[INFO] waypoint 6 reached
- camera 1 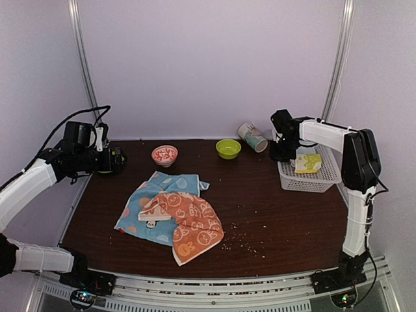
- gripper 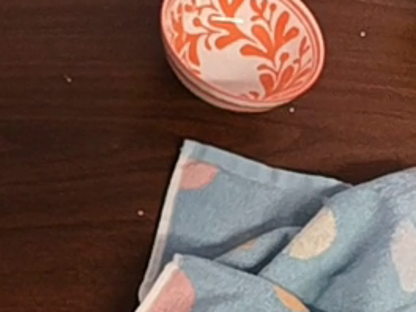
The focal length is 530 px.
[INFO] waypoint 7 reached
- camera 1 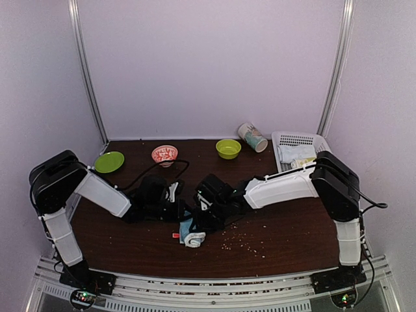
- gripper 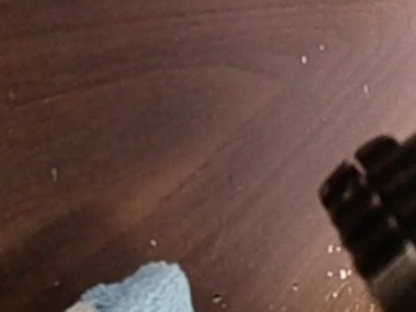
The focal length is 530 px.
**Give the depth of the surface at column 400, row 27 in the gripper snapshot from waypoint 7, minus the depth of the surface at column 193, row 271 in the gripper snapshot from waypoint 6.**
2 inches

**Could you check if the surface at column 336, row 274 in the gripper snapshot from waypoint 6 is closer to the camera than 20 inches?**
yep

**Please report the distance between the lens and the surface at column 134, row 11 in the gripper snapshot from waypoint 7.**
6 inches

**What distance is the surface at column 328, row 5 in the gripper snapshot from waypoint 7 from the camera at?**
10 inches

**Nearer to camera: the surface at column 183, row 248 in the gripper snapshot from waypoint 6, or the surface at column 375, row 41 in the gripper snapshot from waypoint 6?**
the surface at column 183, row 248 in the gripper snapshot from waypoint 6

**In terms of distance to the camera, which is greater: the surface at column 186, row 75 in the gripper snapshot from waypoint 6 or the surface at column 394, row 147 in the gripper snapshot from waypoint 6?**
the surface at column 394, row 147 in the gripper snapshot from waypoint 6

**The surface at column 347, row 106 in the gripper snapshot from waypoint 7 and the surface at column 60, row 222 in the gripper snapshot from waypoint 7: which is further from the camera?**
the surface at column 347, row 106 in the gripper snapshot from waypoint 7

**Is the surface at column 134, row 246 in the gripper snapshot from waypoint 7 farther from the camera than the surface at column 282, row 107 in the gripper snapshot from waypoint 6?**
nope

